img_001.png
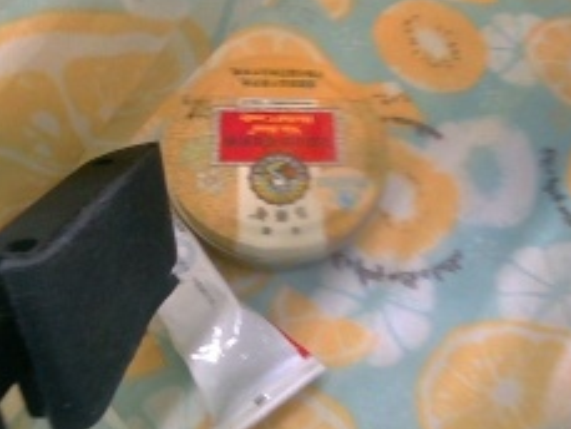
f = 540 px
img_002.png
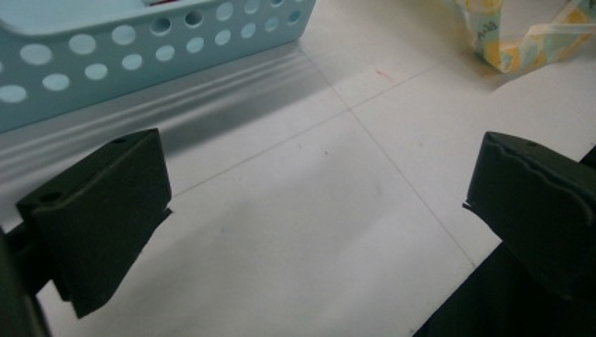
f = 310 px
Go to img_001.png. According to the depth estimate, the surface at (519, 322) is 173 mm from the camera.
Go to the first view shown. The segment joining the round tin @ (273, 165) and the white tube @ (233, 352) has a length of 57 mm.
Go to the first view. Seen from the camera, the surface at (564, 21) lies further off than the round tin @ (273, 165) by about 58 mm.
